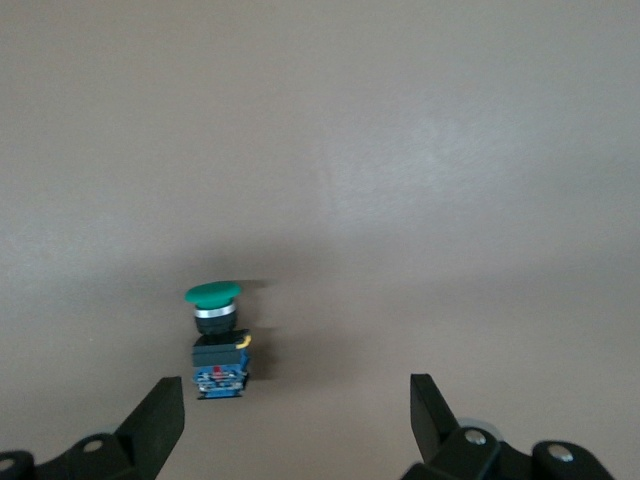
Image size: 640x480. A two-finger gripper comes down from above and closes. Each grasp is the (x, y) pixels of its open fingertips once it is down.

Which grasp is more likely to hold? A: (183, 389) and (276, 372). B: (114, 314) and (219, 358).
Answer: A

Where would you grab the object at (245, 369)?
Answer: [[188, 337], [264, 331]]

